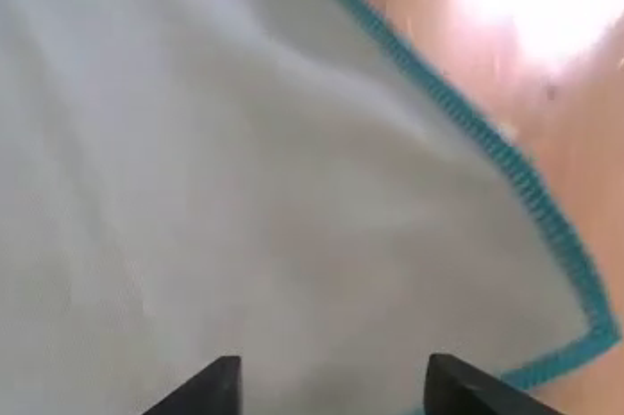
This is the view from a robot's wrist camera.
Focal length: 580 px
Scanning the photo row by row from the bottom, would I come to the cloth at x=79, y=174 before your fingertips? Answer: no
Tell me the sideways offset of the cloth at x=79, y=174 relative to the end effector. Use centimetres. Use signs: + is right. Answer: -6.1
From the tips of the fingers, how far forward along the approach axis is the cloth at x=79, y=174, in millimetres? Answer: 53
